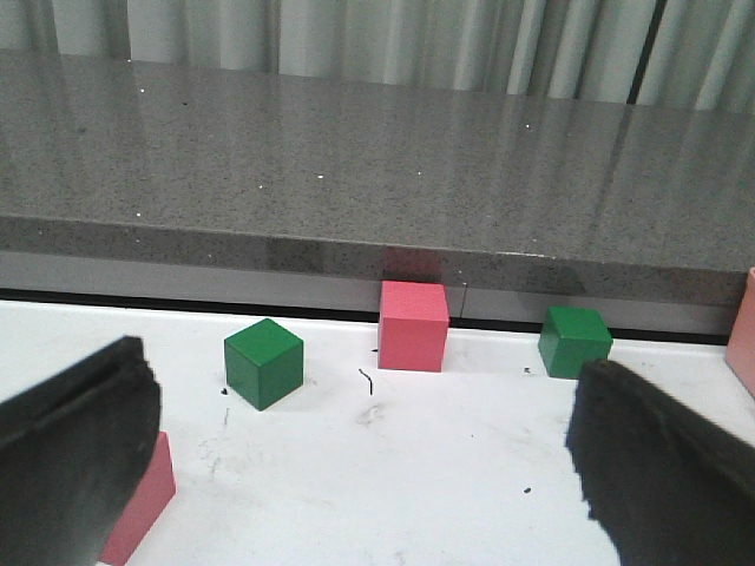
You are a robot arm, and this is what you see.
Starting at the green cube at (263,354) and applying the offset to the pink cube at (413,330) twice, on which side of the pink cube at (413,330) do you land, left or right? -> right
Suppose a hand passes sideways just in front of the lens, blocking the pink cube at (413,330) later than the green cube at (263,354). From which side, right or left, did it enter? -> left
